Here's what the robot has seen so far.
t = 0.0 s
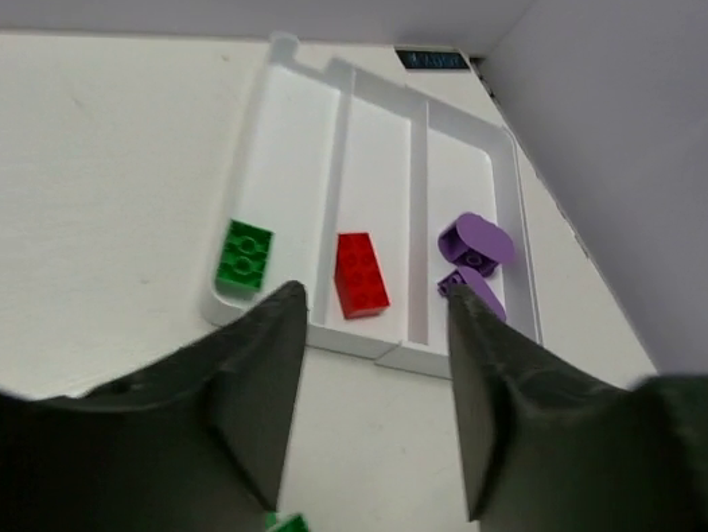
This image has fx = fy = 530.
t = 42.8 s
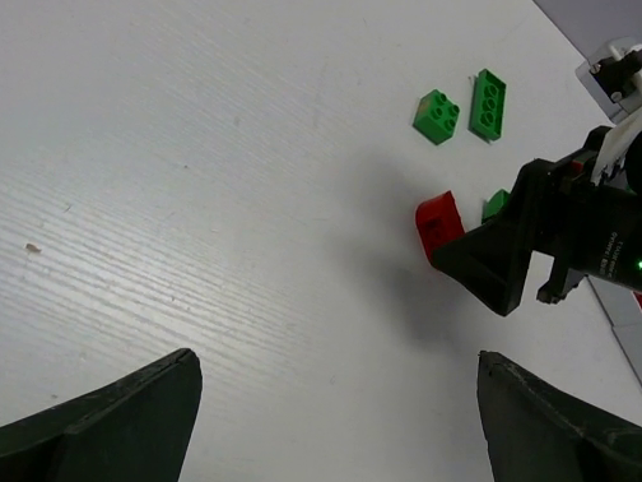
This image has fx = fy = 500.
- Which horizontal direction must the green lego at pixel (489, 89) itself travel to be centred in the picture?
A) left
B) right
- A
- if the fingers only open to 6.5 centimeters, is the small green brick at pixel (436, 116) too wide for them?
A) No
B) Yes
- A
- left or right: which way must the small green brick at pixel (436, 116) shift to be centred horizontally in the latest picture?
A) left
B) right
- A
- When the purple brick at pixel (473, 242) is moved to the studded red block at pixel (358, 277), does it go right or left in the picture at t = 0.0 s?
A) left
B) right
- A
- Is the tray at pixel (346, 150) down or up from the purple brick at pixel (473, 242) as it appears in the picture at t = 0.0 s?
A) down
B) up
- B
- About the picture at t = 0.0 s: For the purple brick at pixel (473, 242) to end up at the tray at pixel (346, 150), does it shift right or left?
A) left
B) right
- A
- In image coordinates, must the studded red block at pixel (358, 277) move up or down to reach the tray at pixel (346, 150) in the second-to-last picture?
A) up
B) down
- A
